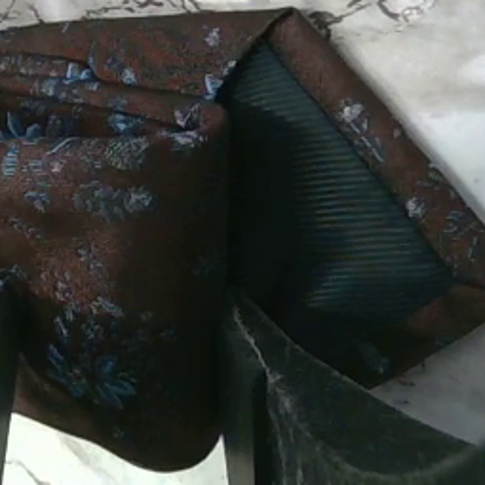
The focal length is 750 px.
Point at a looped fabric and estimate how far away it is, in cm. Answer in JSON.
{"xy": [124, 170], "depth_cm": 11.4}
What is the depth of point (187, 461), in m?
0.14
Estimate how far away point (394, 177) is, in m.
0.11
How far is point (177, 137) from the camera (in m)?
0.12
